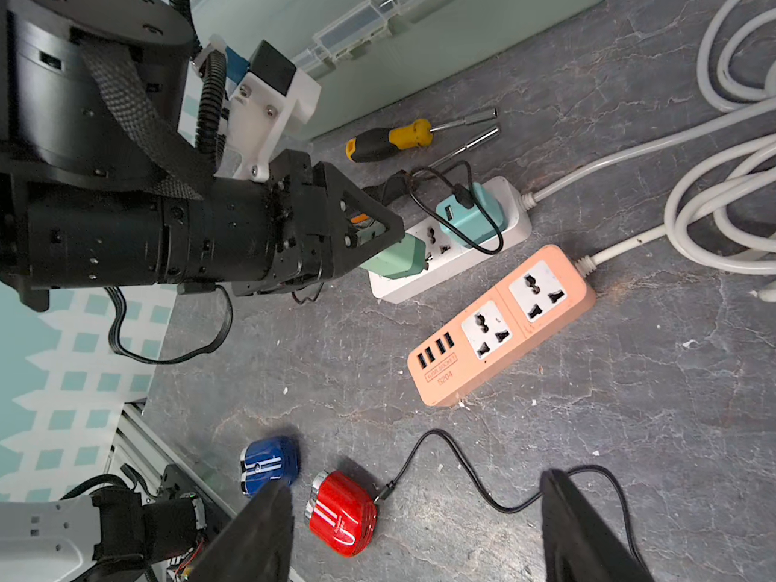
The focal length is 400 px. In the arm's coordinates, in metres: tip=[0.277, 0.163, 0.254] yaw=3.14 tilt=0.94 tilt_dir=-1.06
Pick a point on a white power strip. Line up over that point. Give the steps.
White power strip: pixel (453, 257)
Going straight down, the gripper lands at: (603, 456)
Gap right in the image ≈ -0.096 m
Gap up in the image ≈ 0.151 m
Image right, in the arm's axes = (cos(yaw), sin(yaw)) = (cos(3.14), sin(3.14)) = (-1.000, 0.002)
Image up, in the arm's axes = (-sin(yaw), cos(yaw)) = (-0.002, -1.000)
Move = gap right × image right + gap up × image up = -0.096 × (-1.000, 0.002) + 0.151 × (-0.002, -1.000) = (0.096, -0.151) m
New position = tip + move = (0.277, 0.163) + (0.096, -0.151) = (0.373, 0.012) m
Length of the move = √(0.096² + (-0.151)²) = 0.179 m
Lined up before moving (within 0.02 m)? 0.179 ≥ 0.02, so no
